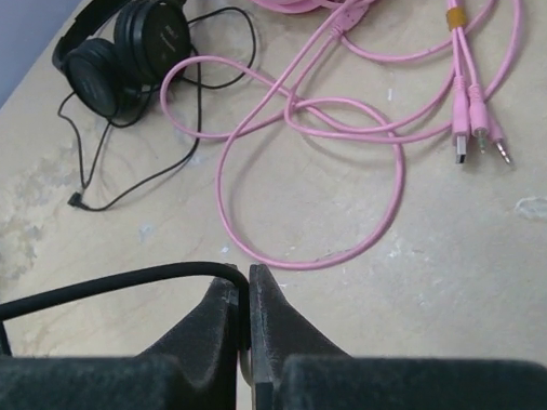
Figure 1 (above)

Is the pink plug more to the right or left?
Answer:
Right.
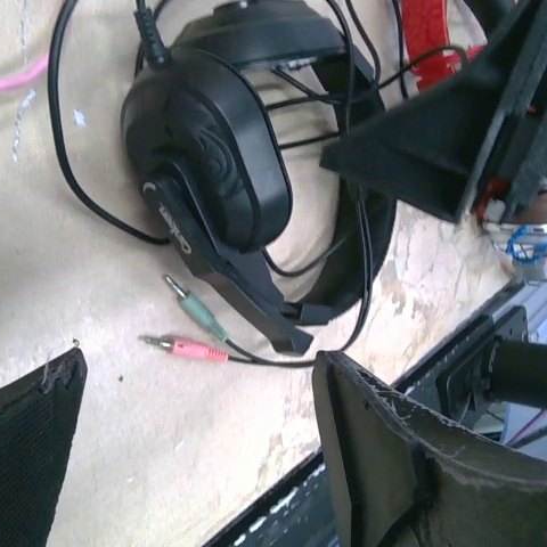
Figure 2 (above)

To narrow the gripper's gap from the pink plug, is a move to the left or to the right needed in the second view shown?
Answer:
Left.
